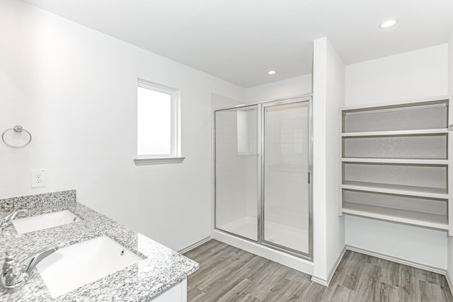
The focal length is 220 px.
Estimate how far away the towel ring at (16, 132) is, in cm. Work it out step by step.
Opposite edges: (0, 136), (32, 136)
Real size ≈ 22.6 cm
Size in the image = 32 - 0 = 32 px
Depth = focal length · real size / size in the image = 220 · 22.6 / 32 = 155.4 cm
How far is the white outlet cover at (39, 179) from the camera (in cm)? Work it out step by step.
Opposite edges: (38, 169), (38, 187)
Real size ≈ 14.1 cm
Size in the image = 187 - 169 = 18 px
Depth = focal length · real size / size in the image = 220 · 14.1 / 18 = 172.3 cm
